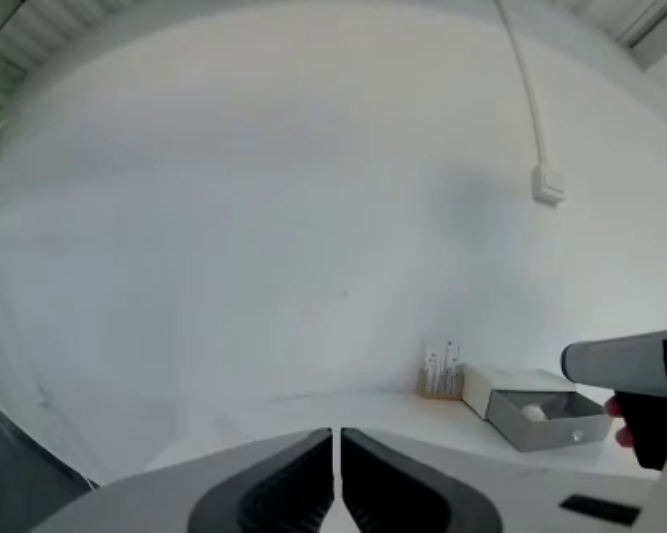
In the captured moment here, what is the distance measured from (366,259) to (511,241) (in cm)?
37.7

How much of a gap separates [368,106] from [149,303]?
0.801 meters

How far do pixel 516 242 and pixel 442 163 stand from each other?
274 millimetres

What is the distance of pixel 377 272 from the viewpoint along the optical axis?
57.1 centimetres

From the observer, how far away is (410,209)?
58.8cm

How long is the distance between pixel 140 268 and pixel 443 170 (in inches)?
33.65

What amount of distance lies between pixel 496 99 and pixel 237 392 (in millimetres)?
1099

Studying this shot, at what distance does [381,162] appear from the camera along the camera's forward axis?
2.000 feet

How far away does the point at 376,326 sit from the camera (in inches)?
21.69

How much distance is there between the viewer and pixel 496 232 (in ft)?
1.856

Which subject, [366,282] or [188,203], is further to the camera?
[188,203]

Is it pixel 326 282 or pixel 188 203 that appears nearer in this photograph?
pixel 326 282

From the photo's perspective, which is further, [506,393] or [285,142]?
[285,142]

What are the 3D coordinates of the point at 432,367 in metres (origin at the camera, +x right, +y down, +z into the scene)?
(0.228, 0.226, 0.513)

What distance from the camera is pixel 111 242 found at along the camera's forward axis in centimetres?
63.6

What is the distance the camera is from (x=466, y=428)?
0.348m

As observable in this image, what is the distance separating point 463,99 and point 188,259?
87.7cm

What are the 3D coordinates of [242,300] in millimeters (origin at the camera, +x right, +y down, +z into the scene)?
(-219, 78, 579)

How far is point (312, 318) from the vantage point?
1.843ft

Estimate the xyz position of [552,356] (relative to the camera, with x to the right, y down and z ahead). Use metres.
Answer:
(0.588, 0.216, 0.507)

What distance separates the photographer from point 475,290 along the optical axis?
550mm
